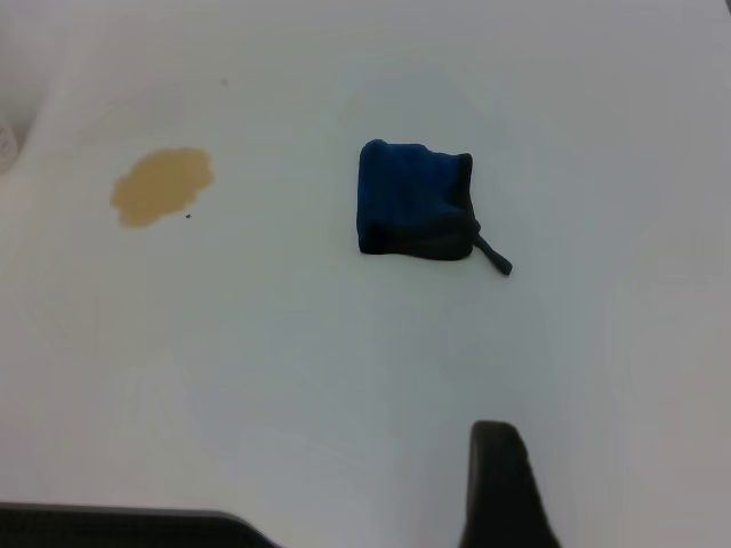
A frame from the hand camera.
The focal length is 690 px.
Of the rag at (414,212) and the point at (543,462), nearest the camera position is the point at (543,462).
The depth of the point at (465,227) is 556 millimeters.
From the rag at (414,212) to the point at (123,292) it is 242 millimeters.
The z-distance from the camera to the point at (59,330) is 540 millimeters.
